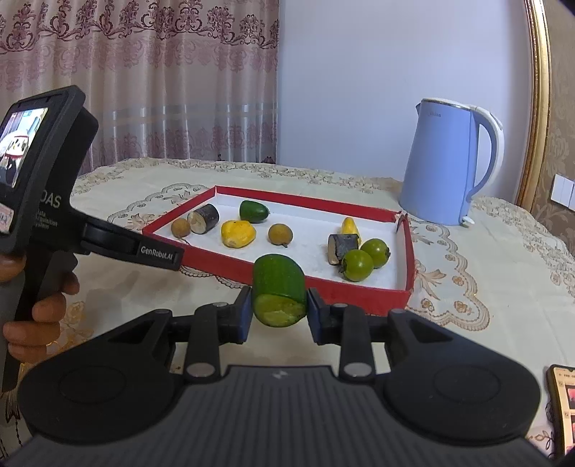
1. Need to know how much deeper the spot at pixel [484, 113] is than the spot at pixel [106, 244]. Give it in centimeters.
20.0
2. Need to know how much deeper the spot at pixel [303, 59] is than the spot at pixel [84, 167]. Give it in centimeters.
38.0
3. Need to know how much deeper the spot at pixel [394, 164] is than the spot at pixel [389, 269]. Give it in centimeters.
84.5
4. The spot at pixel [55, 238] is how far from the camera in centimeters?
10.4
5. Estimate the real-world distance between the spot at pixel [106, 244] and the spot at pixel [84, 167]. Give it in centimeters.
96.6
6. Find the distance between the spot at pixel [303, 59] and the spot at pixel [55, 238]. Give it in centimeters.
141.2
